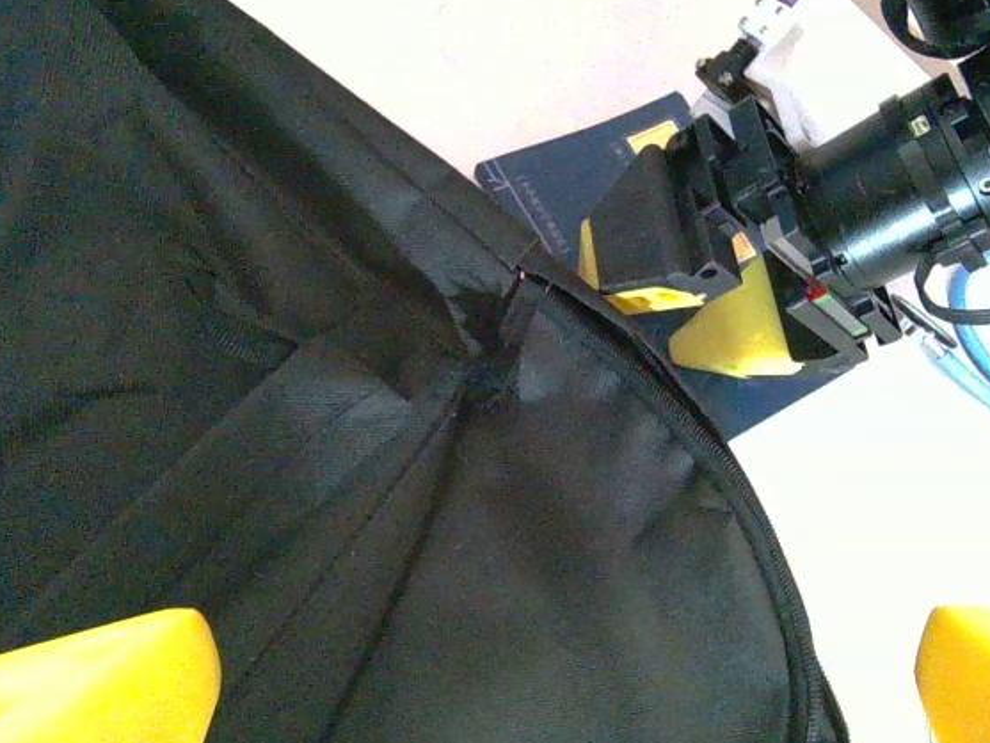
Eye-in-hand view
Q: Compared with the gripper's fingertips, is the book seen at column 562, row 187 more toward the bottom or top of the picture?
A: top
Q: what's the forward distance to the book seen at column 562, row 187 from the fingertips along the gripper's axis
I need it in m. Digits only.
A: 0.310
